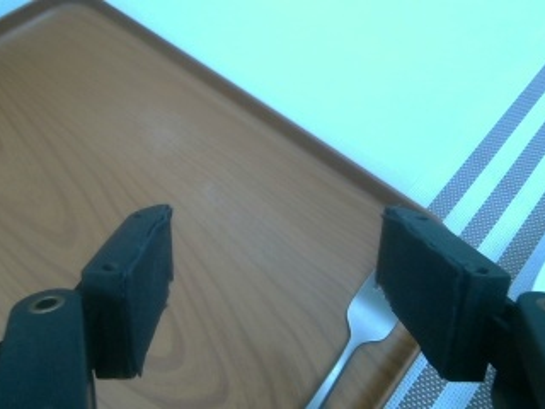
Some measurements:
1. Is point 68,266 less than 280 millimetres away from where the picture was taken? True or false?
true
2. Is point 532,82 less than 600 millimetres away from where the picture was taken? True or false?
true
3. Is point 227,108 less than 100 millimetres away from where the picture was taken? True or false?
false
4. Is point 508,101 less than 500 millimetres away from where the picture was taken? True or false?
true
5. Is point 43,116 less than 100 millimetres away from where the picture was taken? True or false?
false
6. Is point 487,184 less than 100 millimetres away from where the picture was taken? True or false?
false
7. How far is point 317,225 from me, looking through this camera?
212 millimetres
